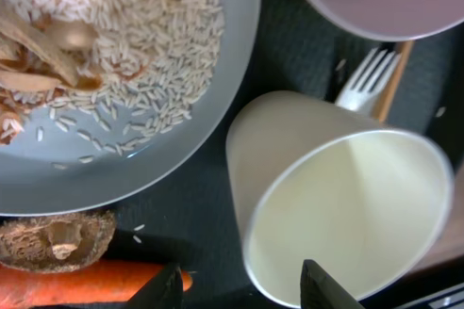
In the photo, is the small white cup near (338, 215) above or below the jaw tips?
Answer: above
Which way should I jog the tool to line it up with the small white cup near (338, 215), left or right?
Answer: right
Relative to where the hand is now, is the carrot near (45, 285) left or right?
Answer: left
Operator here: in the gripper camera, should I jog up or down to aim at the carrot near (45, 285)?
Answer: down
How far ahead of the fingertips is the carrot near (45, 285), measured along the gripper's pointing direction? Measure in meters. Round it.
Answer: 0.04
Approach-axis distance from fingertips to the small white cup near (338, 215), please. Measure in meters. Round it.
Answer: 0.05
